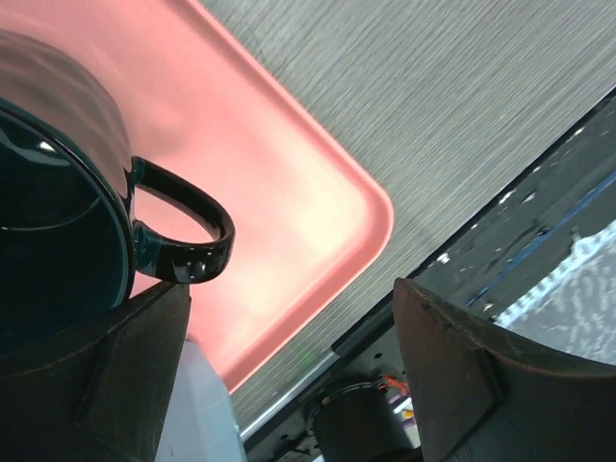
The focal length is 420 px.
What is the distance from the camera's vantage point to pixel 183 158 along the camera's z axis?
0.189 meters

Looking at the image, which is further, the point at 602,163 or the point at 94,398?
the point at 602,163

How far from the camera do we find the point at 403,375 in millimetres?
333

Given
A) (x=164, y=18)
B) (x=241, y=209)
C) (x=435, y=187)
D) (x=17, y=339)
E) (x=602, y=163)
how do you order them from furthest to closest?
(x=602, y=163) > (x=435, y=187) > (x=241, y=209) > (x=164, y=18) > (x=17, y=339)

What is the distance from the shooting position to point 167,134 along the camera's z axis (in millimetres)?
181

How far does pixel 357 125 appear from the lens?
8.35 inches

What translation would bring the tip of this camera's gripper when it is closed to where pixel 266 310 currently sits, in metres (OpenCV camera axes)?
(-0.019, 0.030, 0.108)

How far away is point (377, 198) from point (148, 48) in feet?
0.436

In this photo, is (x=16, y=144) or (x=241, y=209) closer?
(x=16, y=144)

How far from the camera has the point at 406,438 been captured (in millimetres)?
281

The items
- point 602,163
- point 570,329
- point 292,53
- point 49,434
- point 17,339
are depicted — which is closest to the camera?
point 49,434

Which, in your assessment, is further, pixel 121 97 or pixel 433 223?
pixel 433 223

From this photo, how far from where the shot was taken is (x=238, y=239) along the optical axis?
0.729 feet

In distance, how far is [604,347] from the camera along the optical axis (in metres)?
0.442

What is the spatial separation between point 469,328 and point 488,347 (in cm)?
1.3

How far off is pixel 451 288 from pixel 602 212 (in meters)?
0.127

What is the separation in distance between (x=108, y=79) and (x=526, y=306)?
0.344 metres

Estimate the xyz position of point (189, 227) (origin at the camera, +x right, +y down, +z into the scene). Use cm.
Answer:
(-6.0, -0.2, 20.9)

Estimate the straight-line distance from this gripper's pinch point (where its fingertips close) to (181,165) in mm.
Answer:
83

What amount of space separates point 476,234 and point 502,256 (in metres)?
0.038

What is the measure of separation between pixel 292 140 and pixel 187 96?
53 millimetres

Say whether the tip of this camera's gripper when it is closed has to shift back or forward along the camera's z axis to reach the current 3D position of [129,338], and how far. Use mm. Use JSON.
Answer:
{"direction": "back", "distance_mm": 53}

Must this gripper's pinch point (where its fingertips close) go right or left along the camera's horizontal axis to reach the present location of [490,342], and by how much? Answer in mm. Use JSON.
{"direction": "right", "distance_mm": 44}

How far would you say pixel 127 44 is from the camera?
0.158 m

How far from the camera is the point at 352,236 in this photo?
0.811 ft

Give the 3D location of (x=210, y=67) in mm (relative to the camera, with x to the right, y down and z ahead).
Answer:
(-41, -68, 173)

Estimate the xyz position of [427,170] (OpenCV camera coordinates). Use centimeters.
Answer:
(6.9, -3.5, 24.3)
